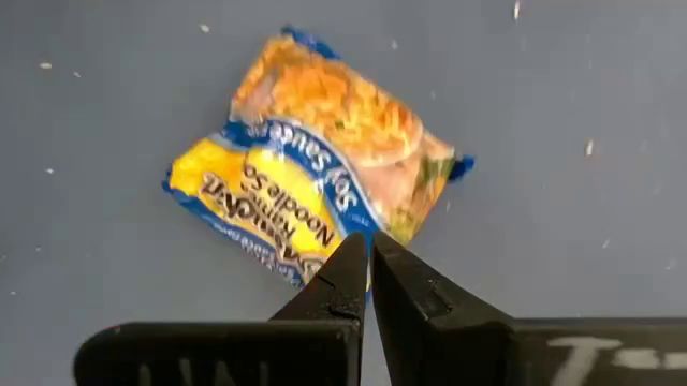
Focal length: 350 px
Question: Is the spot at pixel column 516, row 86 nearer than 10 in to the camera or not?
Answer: Yep.

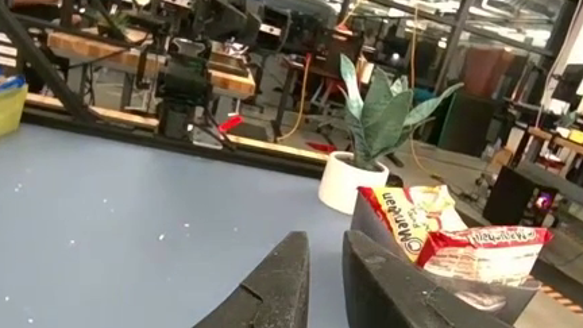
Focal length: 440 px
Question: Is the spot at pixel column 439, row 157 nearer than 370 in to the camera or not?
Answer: Yep.

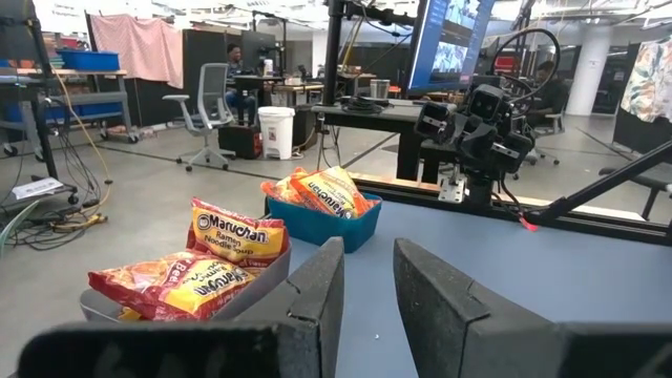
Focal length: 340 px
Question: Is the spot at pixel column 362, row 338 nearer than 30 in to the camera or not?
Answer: Yep.

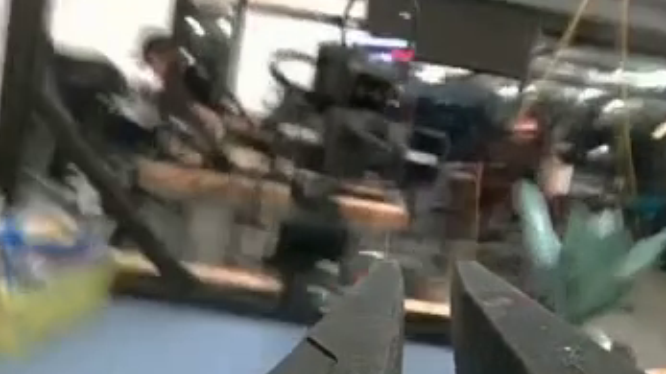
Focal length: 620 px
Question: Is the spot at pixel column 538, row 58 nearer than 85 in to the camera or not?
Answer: Nope.

